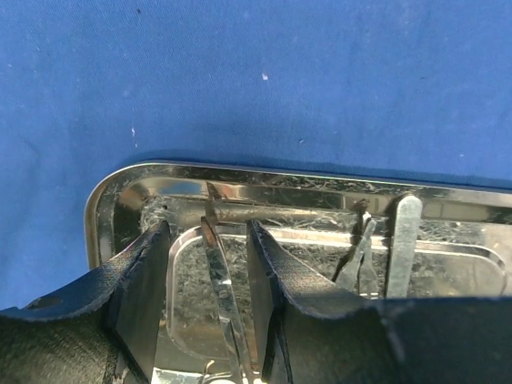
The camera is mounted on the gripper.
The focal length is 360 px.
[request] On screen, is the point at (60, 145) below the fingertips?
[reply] no
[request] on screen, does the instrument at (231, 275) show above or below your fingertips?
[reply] below
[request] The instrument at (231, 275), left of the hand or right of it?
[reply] right
